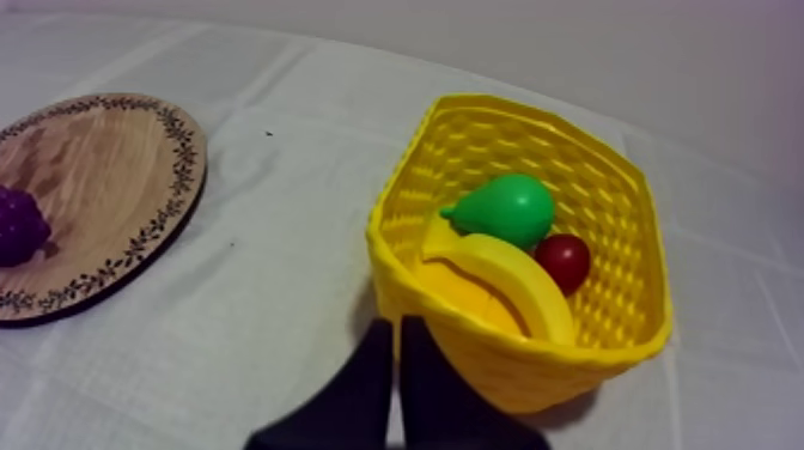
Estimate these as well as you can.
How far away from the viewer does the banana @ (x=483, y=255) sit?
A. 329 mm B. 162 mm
A. 329 mm
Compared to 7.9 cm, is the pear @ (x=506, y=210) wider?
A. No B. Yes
A. No
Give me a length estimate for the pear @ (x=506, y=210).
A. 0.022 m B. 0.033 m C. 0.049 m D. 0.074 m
D. 0.074 m
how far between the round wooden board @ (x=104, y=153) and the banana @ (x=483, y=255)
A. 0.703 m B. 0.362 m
B. 0.362 m
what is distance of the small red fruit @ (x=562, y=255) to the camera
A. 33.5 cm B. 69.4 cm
A. 33.5 cm
